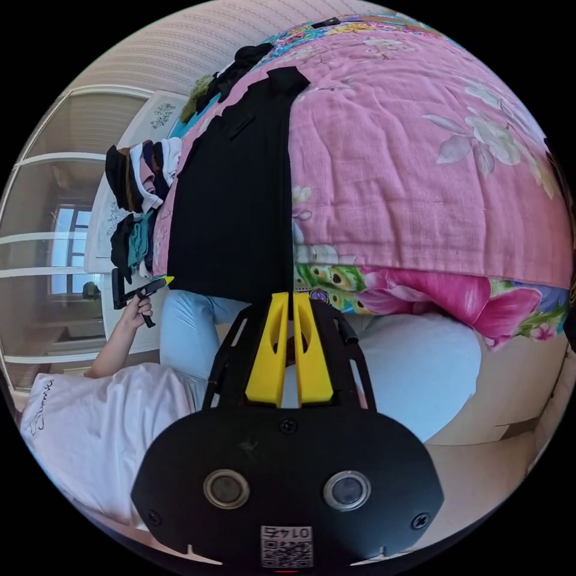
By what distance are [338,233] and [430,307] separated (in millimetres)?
138

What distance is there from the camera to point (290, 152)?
0.630 feet

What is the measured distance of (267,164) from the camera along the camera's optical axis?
0.664ft

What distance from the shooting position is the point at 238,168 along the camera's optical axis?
0.775ft

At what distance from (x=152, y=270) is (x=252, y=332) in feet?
3.169

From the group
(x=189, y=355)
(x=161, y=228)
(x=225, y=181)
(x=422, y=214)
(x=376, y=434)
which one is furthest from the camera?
(x=161, y=228)

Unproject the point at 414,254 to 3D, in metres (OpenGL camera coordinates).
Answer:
(0.120, 0.037, -0.130)

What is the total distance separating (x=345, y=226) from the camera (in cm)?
16.3

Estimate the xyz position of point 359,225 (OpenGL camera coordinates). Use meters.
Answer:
(0.073, 0.070, -0.155)

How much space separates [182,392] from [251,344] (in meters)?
0.265

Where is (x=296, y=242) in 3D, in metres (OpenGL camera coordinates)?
(0.011, 0.066, -0.206)

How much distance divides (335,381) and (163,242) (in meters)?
0.765

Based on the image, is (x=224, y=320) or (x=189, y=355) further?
(x=224, y=320)

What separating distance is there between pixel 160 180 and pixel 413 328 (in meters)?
0.977

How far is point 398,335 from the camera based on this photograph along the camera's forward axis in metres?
0.156

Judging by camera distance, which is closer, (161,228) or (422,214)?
(422,214)

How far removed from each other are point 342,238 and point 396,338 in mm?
123

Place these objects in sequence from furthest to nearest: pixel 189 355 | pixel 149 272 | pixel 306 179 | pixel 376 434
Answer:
pixel 149 272
pixel 189 355
pixel 306 179
pixel 376 434

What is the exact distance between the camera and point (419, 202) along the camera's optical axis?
0.370ft

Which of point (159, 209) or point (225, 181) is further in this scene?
point (159, 209)

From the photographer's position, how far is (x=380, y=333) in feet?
0.587

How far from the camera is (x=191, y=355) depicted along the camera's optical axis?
15.36 inches

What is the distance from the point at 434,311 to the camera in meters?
0.147
